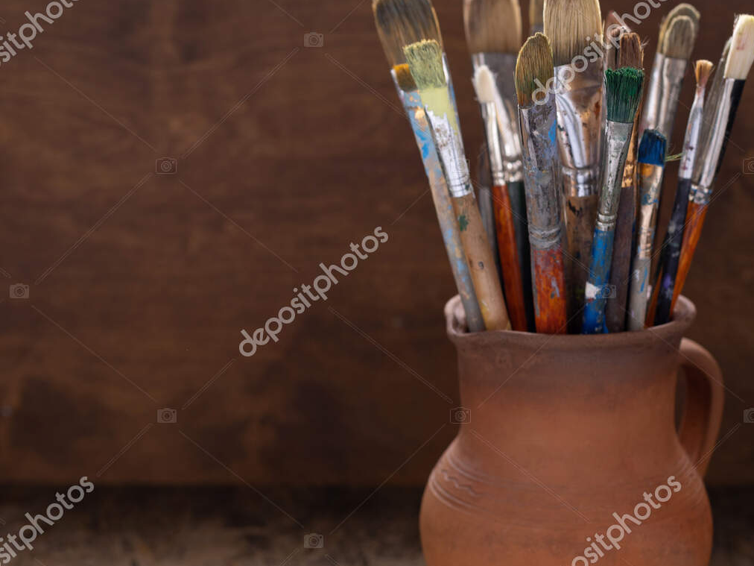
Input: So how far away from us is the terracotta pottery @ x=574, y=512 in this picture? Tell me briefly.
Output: 87 cm from the camera.
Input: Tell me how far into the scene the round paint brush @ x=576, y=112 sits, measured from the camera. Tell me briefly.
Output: Maybe 84 cm.
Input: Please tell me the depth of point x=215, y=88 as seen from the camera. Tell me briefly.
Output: Close to 117 cm.
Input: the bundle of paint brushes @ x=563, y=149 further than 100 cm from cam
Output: No
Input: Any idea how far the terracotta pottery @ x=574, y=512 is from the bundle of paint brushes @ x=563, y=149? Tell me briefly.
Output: Just about 17 cm.
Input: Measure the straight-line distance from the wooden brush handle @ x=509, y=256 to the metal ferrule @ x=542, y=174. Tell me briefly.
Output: approx 6 cm
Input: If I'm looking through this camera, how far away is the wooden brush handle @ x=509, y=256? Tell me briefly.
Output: I'd say 89 cm.
